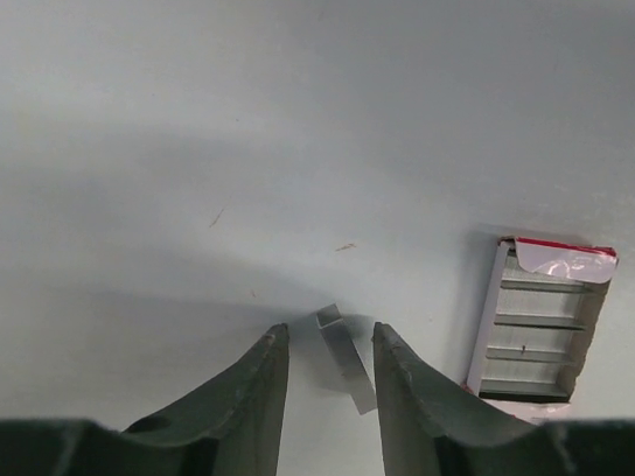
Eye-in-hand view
Q1. What is the distance between the camera and the open red-and-white staple box near [545, 322]?
A1. 6.2 inches

Q2. Estimate how far from the lens the spot at pixel [411, 284] is.
A2. 5.8 inches

Q3. Between the open red-and-white staple box near [545, 322] and the staple strip near [347, 362], what's the distance?
A3. 2.8 inches

Q4. Can you tell how far the staple strip near [347, 362] is from the camera?
A4. 6.0 inches

Q5. Estimate depth: the spot at pixel [377, 56].
A5. 5.0 inches

Q6. In three-dimensional space, how far apart are the spot at pixel [425, 146] and the spot at pixel [288, 377]?
A6. 3.4 inches

Q7. Please report the distance between the lens and the spot at pixel [58, 372].
A7. 5.6 inches

